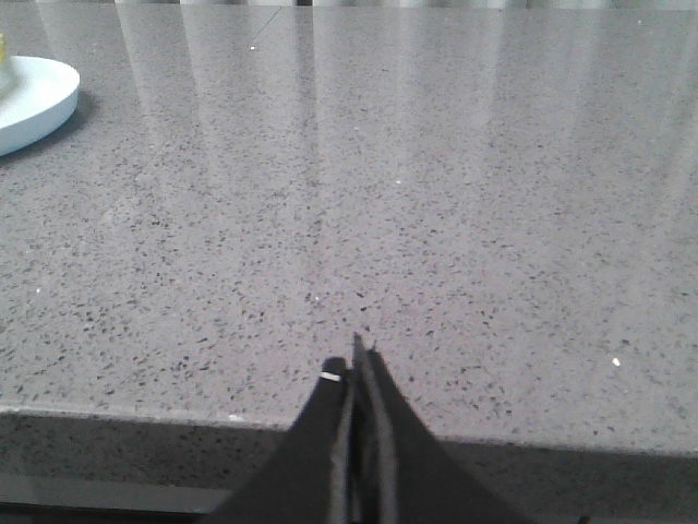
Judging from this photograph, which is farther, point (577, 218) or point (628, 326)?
point (577, 218)

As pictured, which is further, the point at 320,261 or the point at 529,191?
the point at 529,191

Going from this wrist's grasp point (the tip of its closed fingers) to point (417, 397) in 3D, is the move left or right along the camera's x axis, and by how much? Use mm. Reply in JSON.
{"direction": "right", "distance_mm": 21}

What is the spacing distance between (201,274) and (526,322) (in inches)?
5.32

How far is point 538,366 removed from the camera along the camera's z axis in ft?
0.620

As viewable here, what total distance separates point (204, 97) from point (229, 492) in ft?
1.024

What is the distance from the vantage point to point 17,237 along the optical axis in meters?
0.256

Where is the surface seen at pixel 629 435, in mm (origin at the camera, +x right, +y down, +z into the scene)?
(87, 57, 167)

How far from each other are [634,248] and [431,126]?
0.163m

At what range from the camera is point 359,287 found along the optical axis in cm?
22.5

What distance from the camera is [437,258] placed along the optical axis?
0.791ft

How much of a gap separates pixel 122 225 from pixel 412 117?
210mm

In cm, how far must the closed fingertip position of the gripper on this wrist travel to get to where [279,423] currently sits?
6.3

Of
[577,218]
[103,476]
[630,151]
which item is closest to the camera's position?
[103,476]

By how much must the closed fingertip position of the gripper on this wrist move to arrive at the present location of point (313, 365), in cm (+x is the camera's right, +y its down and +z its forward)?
(-1.4, 0.9, 7.3)

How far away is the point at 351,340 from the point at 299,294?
0.034 metres

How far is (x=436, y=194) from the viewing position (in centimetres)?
28.8

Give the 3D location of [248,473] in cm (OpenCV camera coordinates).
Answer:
(-3.2, 7.4, 17.9)

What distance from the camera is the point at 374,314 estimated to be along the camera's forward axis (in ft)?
0.692

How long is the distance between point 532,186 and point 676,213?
0.070m

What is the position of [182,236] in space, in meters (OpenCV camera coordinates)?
(-0.078, -0.006, 0.256)

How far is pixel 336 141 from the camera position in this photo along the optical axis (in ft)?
1.136

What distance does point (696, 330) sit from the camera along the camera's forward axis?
0.668ft

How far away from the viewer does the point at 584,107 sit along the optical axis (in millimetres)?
392

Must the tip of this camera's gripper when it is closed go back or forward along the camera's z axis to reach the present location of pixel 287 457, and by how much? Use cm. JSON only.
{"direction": "back", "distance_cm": 4.1}

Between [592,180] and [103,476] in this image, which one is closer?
[103,476]

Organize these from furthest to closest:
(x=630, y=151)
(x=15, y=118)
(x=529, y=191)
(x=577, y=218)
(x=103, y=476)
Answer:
1. (x=15, y=118)
2. (x=630, y=151)
3. (x=529, y=191)
4. (x=577, y=218)
5. (x=103, y=476)
